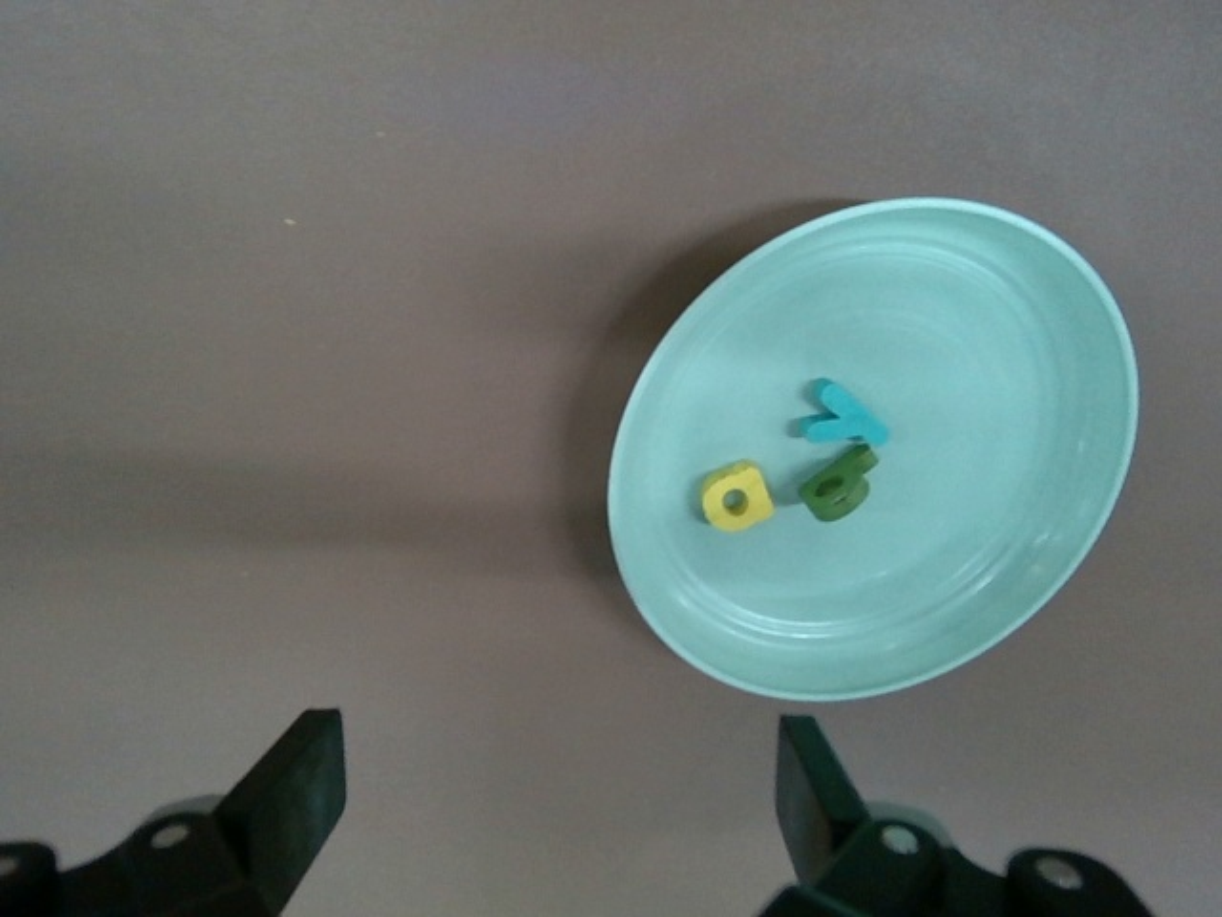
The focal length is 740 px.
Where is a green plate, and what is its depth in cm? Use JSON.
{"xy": [993, 631], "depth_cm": 30.6}
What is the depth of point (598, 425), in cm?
27.3
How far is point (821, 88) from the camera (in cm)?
23.6
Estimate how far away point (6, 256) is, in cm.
22.6
